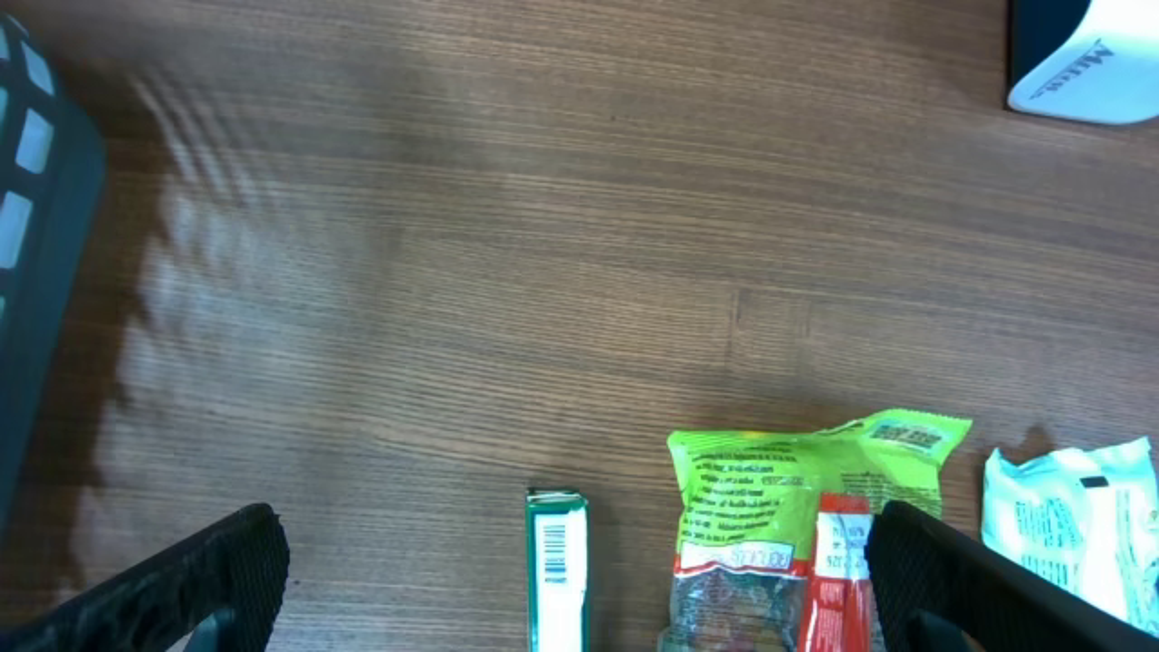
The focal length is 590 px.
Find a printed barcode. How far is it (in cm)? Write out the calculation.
Position in the image: (553, 546)
Edge pixels: (553, 524), (553, 582)
Size in pixels = 582 - 524 = 58 px
True size ≈ 2.3 cm
Depth = focal length · true size / size in pixels = 590 · 2.3 / 58 = 23.4 cm
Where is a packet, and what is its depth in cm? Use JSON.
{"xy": [754, 477], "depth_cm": 24.0}
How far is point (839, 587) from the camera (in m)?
0.232
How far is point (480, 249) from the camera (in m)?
0.278
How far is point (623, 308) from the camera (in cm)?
28.2
